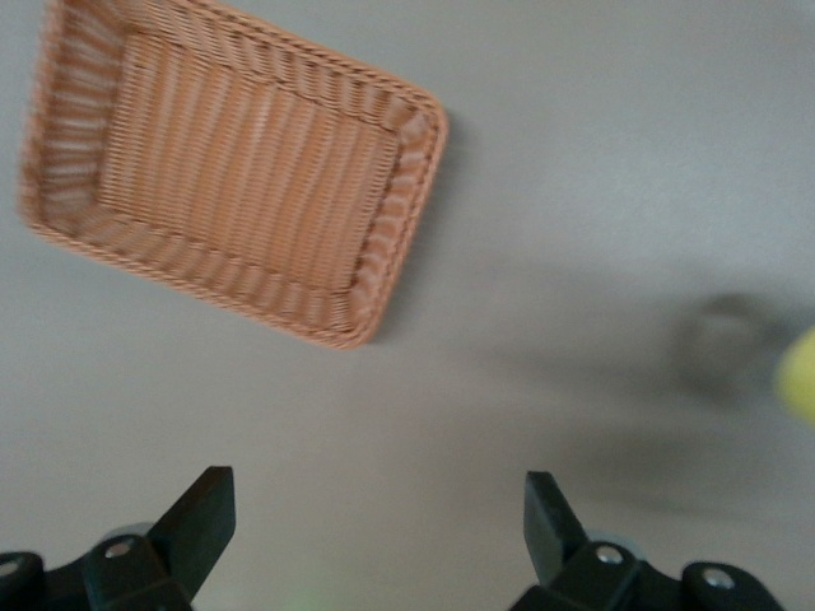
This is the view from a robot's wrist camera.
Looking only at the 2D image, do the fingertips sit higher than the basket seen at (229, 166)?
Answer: No.
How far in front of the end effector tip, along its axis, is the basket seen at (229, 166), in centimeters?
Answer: Still 33.9 centimeters.
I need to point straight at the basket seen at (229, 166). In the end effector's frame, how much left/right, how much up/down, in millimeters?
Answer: The gripper should go 170 millimeters to the left and 177 millimeters up.
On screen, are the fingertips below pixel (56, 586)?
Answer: No.
